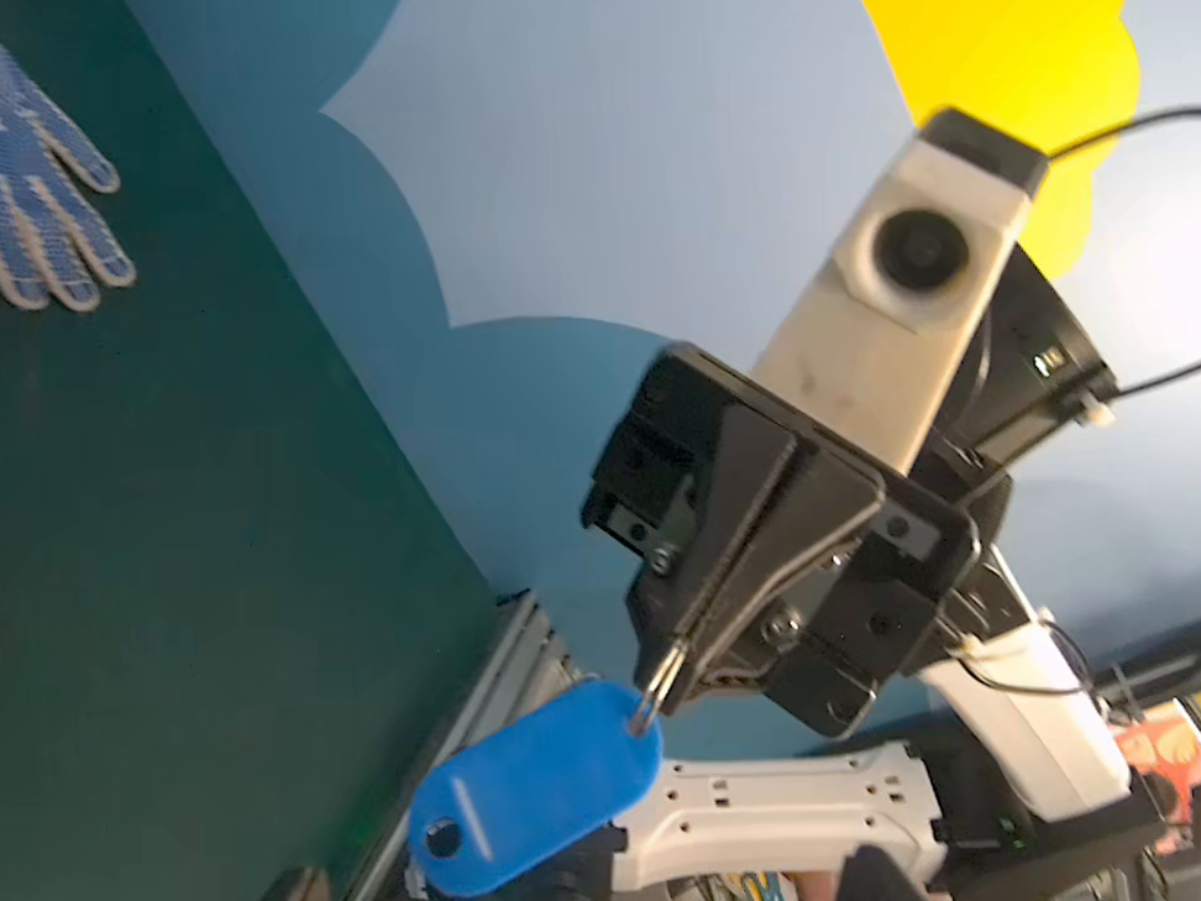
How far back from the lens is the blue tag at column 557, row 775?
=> 15.8 centimeters
